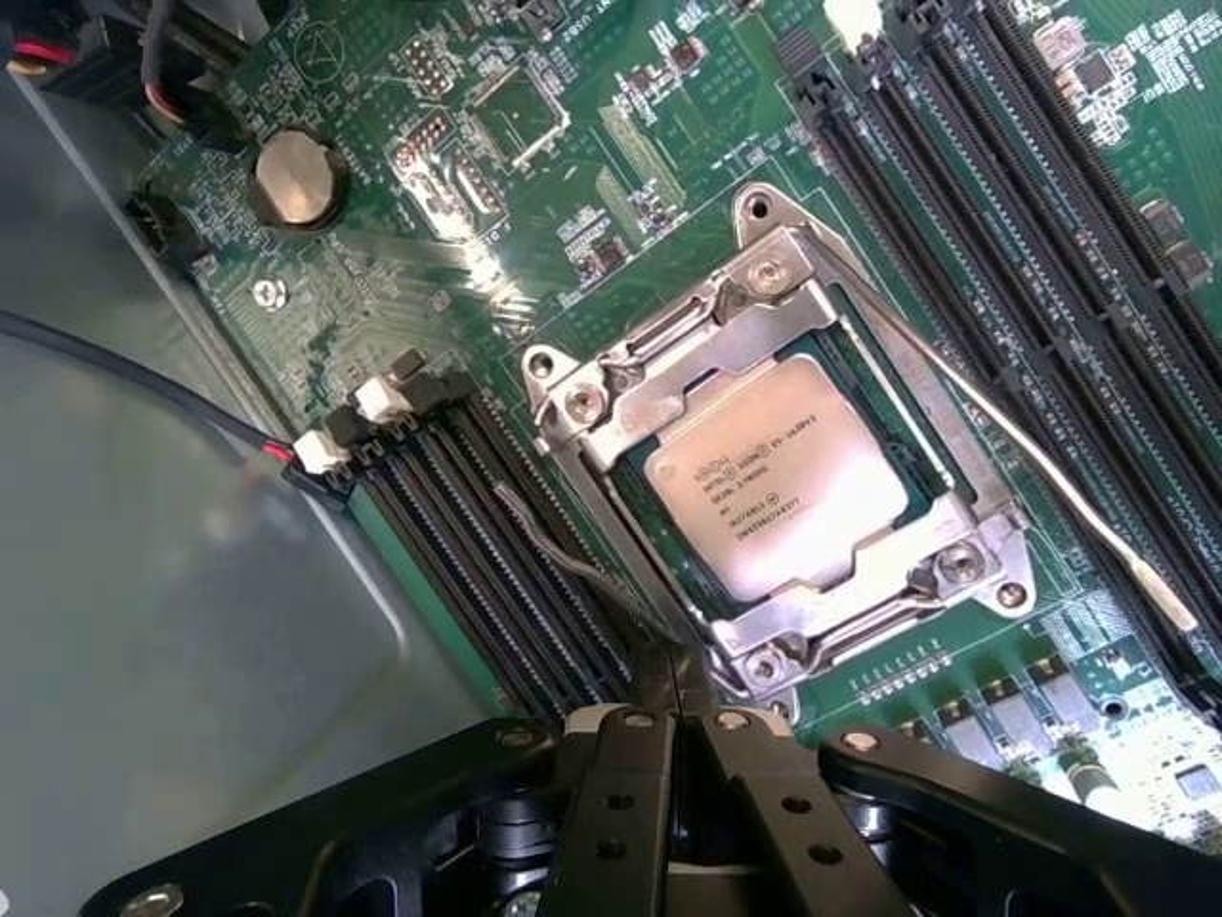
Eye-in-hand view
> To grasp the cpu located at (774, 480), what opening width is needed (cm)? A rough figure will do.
4cm
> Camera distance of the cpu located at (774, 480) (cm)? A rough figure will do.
15cm
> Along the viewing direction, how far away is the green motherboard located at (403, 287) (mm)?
170mm
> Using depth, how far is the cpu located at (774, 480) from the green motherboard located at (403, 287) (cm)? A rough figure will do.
9cm
